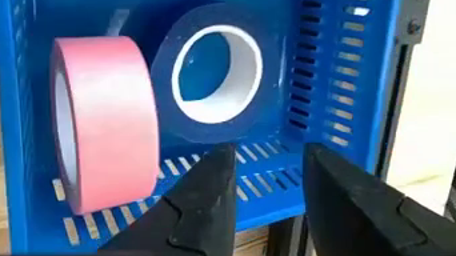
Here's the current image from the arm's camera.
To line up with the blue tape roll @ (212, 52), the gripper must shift left.
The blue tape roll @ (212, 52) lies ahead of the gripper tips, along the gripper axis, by 0.11 m.
